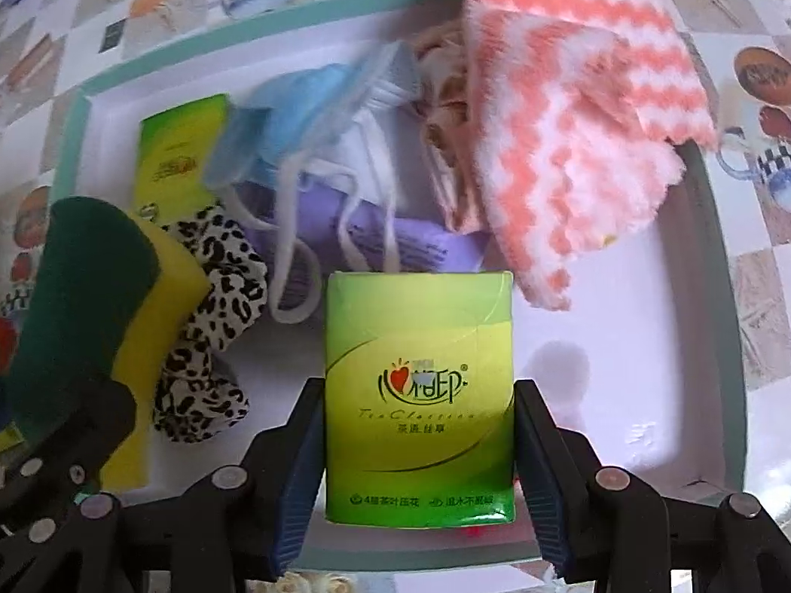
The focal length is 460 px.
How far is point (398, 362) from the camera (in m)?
0.107
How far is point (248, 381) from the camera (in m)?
0.182
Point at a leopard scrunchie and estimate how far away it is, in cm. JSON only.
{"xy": [215, 340], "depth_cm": 15.1}
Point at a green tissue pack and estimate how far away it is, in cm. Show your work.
Position in the image: (420, 393)
Opposite edges: (324, 401), (512, 399)
Size in pixels = sqrt((512 - 324)^2 + (401 - 399)^2) = 188 px
Actual size: about 4.5 cm
Depth = focal length * actual size / size in pixels = 460 * 4.5 / 188 = 11.0 cm
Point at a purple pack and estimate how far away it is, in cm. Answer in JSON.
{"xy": [407, 246], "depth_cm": 16.7}
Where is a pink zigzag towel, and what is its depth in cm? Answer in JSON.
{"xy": [580, 76], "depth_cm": 11.0}
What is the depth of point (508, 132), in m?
0.128
